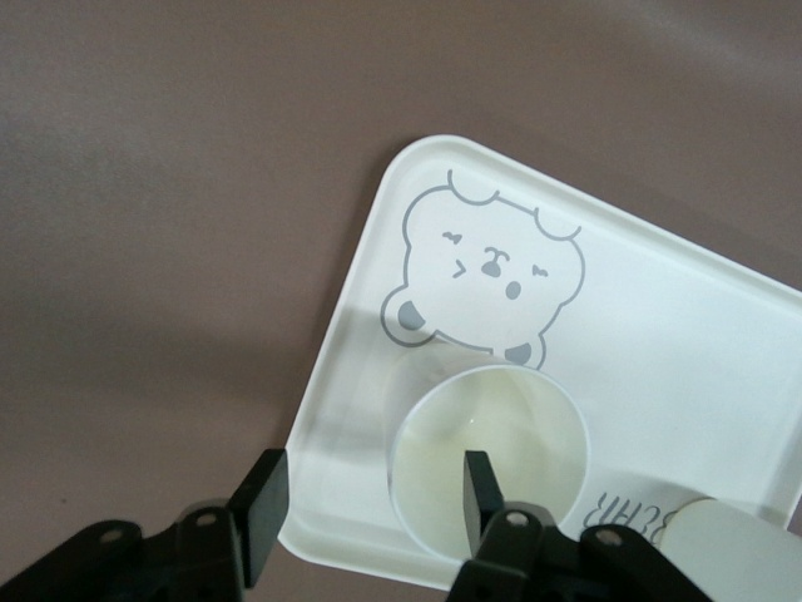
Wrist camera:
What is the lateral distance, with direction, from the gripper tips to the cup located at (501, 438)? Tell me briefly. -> Roughly 59 mm right for the cup located at (501, 438).
